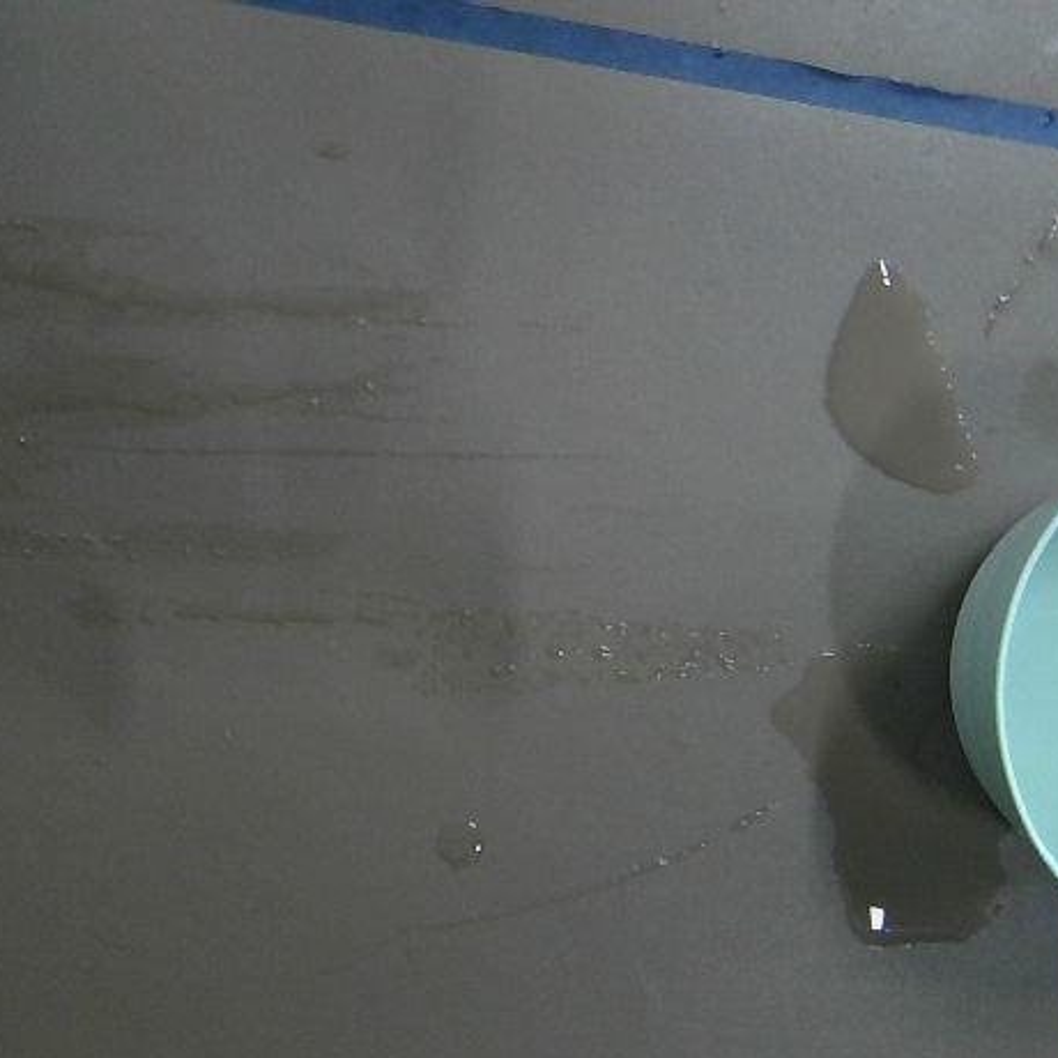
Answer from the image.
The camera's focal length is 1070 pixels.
the small puddle at (891, 401) width, estimated:
33 millimetres
the small puddle at (891, 401) distance from lens:
275 millimetres
max dimension of the small puddle at (891, 401):
52 millimetres
